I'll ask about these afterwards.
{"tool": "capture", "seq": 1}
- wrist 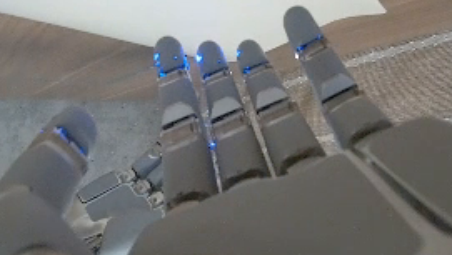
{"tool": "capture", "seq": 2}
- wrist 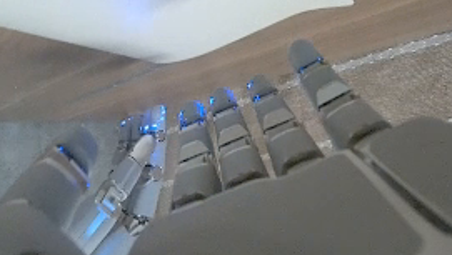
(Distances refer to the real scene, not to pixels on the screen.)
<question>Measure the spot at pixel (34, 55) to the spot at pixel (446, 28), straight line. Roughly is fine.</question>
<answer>20 inches</answer>
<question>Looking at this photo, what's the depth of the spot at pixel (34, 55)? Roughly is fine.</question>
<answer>15 inches</answer>
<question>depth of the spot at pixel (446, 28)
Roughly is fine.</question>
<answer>19 inches</answer>
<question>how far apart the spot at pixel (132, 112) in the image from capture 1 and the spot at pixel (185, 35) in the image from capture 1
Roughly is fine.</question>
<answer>23 inches</answer>
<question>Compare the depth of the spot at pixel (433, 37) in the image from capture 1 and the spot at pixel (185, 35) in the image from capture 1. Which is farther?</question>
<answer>the spot at pixel (433, 37) in the image from capture 1</answer>
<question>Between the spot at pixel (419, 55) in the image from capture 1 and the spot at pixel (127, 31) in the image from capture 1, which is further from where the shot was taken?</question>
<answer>the spot at pixel (419, 55) in the image from capture 1</answer>
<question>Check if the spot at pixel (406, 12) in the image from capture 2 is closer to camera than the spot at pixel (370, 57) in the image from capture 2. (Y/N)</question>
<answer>Y</answer>
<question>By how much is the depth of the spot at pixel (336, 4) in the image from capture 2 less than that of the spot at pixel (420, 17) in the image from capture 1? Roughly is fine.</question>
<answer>4 inches</answer>
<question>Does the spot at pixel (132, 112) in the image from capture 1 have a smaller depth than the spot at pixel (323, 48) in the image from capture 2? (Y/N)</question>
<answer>N</answer>
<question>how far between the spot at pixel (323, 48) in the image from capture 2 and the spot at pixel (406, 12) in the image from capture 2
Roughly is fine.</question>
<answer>5 inches</answer>
